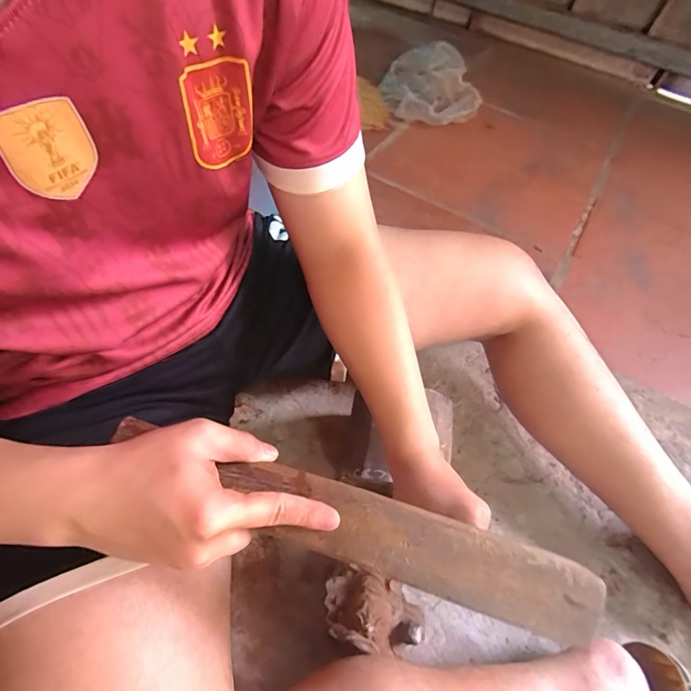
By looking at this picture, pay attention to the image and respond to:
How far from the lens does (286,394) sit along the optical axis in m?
0.613

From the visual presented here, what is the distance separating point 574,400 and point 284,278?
377 mm

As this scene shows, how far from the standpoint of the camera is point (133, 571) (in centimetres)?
30.5

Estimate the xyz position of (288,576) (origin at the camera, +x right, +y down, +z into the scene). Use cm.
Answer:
(-6.8, 27.5, 47.6)

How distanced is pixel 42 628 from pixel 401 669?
0.285m

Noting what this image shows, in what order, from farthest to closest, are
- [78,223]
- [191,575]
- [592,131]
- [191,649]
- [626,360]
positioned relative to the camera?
[592,131]
[626,360]
[191,575]
[191,649]
[78,223]

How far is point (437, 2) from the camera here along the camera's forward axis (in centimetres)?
127.5

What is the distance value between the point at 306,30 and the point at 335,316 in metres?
0.226

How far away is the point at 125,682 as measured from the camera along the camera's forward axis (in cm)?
26.8

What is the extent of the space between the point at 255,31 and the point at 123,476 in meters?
0.266

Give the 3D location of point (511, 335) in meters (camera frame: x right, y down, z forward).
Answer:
(0.215, -0.013, 0.519)

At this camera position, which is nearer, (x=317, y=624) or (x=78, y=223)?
(x=78, y=223)

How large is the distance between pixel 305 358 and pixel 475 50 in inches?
53.90

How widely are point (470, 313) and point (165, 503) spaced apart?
1.298 feet

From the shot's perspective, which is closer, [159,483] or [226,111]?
[159,483]

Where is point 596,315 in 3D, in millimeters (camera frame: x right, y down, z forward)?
(492, -58, 783)

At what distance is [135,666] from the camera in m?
0.275

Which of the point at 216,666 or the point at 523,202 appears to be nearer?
the point at 216,666

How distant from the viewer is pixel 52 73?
181 millimetres

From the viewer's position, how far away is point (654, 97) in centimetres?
121.6

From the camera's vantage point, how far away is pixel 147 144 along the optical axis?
23.8 centimetres

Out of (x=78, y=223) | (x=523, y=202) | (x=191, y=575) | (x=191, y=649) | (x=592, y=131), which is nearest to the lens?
(x=78, y=223)

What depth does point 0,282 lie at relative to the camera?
0.753 feet
